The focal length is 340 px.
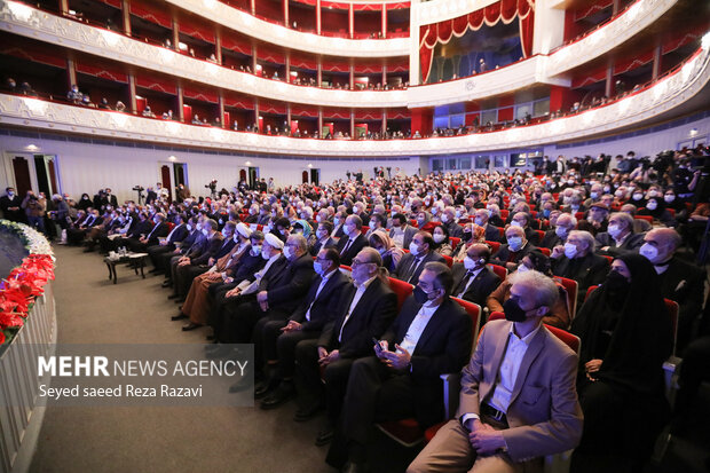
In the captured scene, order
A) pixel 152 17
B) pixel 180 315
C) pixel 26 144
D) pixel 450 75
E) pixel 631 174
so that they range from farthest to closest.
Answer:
pixel 450 75, pixel 152 17, pixel 26 144, pixel 631 174, pixel 180 315

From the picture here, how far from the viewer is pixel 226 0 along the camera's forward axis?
57.2 ft

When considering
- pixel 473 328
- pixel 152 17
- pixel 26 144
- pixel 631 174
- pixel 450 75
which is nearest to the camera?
pixel 473 328

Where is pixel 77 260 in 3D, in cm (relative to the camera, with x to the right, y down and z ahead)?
(-648, 56, 788)

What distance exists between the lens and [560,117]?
14609 mm

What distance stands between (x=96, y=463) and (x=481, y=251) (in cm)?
318

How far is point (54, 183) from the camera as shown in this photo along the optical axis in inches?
480

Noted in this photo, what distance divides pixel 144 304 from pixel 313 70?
21.3 metres

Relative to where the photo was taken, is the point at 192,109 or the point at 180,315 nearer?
the point at 180,315

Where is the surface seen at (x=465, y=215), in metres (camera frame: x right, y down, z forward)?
(1.91, -0.36, 5.83)

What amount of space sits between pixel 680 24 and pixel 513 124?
7.17 meters

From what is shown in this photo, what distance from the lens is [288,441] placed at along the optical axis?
2.31 metres

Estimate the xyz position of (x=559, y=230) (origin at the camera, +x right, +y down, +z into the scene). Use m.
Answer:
(2.31, -0.06, 3.81)

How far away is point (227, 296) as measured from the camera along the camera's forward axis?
138 inches

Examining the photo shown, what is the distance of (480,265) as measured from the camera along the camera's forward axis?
119 inches

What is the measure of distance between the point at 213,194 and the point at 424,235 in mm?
15036

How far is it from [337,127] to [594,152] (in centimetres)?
1569

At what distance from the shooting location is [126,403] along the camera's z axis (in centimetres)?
275

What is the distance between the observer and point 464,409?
1729 millimetres

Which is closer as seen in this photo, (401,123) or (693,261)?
(693,261)

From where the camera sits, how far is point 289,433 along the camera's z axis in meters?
2.39

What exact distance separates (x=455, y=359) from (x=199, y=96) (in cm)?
1875

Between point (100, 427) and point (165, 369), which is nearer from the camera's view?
point (100, 427)
